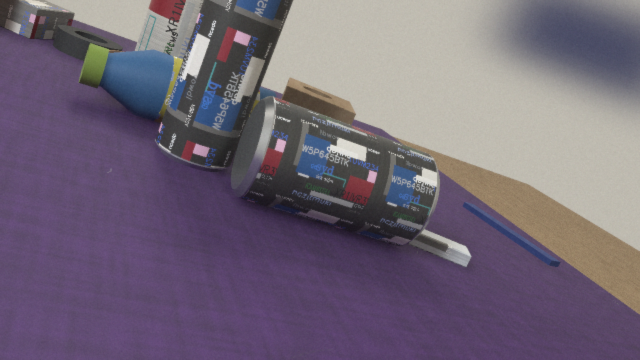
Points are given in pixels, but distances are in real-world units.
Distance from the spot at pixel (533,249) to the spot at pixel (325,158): 29.0 cm
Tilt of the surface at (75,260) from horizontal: 0 degrees
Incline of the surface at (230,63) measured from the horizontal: 90 degrees
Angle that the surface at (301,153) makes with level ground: 68 degrees
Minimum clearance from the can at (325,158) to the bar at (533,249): 19.0 cm
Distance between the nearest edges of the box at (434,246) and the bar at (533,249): 13.6 cm
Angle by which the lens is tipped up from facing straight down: 76 degrees
